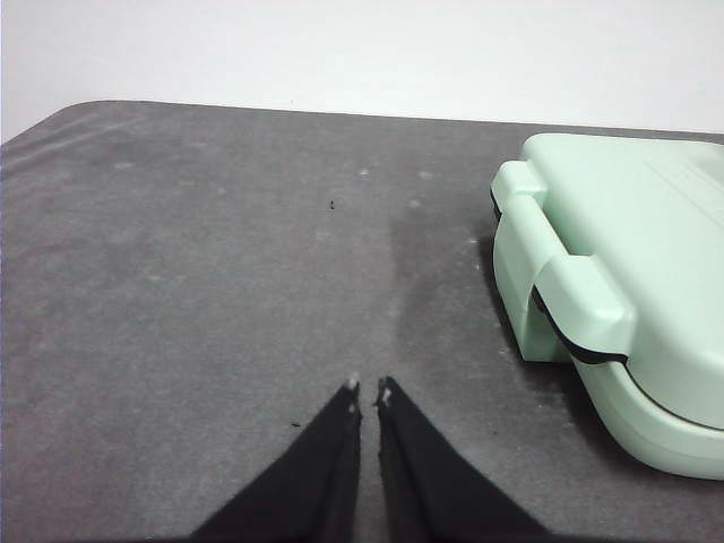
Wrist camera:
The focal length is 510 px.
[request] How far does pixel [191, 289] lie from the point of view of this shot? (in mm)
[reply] About 348mm
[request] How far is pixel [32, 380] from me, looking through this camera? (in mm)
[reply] About 273mm
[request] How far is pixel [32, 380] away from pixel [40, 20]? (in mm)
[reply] About 550mm
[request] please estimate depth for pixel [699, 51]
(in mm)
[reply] About 661mm
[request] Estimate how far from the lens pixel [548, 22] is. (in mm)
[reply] About 640mm
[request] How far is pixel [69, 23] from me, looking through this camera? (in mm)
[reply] About 624mm
